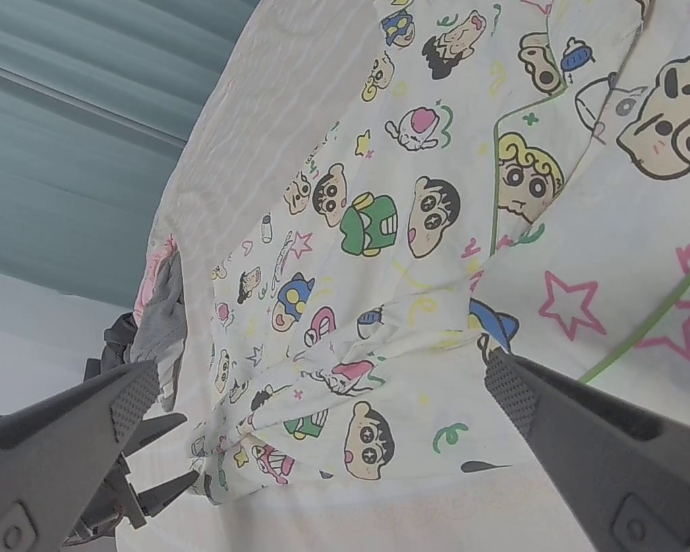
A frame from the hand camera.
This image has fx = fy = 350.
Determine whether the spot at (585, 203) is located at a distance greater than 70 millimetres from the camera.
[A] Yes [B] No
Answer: [A] Yes
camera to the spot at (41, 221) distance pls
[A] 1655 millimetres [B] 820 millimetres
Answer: [A] 1655 millimetres
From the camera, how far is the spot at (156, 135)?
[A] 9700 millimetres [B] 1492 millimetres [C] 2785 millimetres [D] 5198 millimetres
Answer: [B] 1492 millimetres
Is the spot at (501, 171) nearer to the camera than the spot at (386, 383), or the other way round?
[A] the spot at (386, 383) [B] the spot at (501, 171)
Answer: [B] the spot at (501, 171)
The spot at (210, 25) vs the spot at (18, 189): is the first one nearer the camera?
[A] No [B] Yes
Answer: [B] Yes
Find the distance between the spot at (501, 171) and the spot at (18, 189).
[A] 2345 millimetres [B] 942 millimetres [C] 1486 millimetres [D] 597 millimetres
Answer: [A] 2345 millimetres
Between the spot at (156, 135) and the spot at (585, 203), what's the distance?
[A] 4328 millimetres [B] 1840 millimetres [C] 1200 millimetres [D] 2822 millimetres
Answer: [B] 1840 millimetres
